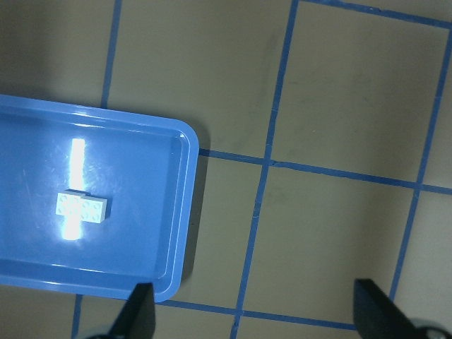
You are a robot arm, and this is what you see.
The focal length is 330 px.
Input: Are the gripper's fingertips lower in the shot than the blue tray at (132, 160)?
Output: Yes.
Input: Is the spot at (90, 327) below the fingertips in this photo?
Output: Yes.
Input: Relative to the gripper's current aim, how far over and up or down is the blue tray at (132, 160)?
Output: 15.3 cm to the left and 3.9 cm up, roughly.
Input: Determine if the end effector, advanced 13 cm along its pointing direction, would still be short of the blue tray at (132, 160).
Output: Yes
